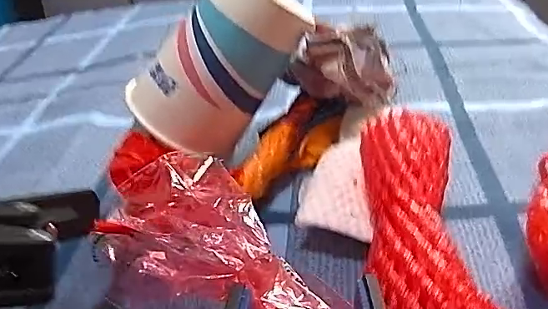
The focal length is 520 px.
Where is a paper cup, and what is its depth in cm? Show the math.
Pixel: (213, 71)
Edges: (172, 30), (264, 96)
Span in the image = sqrt((264 - 172)^2 + (96 - 30)^2) = 113 px
Physical span: about 5.5 cm
Depth = focal length * physical span / span in the image = 520 * 5.5 / 113 = 25.3 cm
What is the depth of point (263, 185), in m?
0.246
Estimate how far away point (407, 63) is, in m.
0.374
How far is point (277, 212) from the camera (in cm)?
24.4
